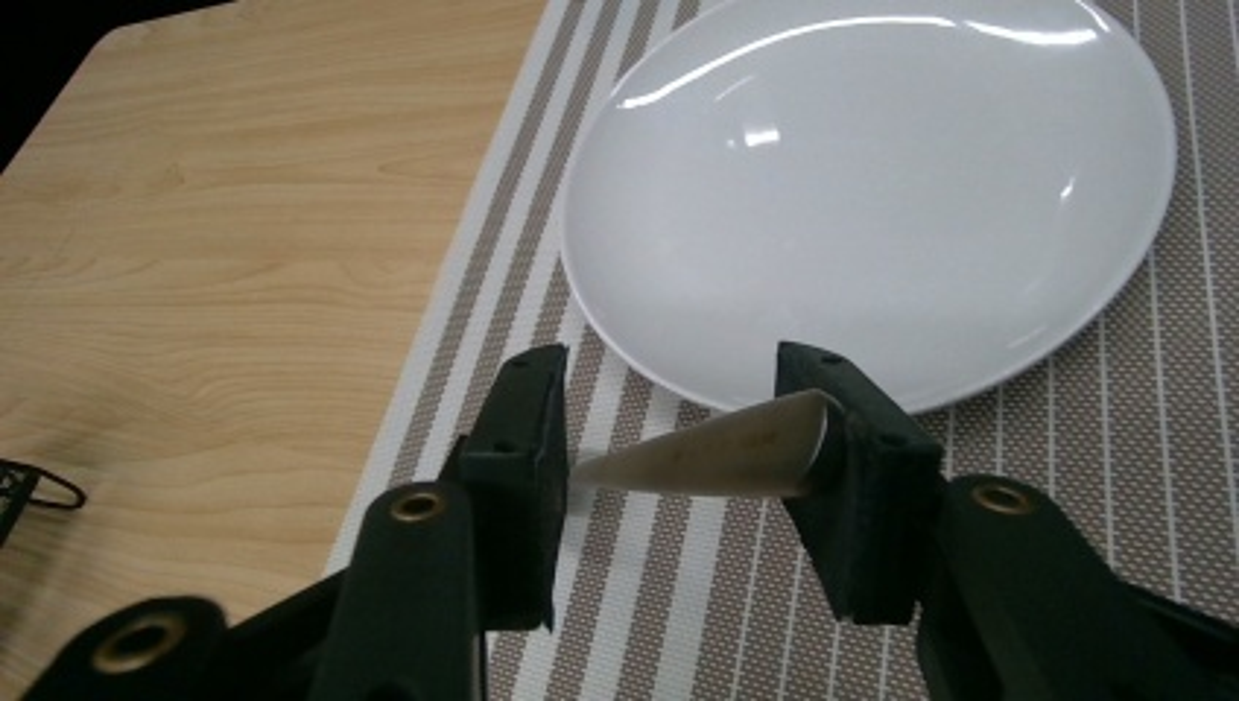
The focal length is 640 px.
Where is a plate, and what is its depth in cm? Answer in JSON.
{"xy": [872, 170], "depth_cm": 23.5}
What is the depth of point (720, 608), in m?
0.192
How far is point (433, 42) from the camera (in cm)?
37.9
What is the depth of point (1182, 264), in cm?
18.7
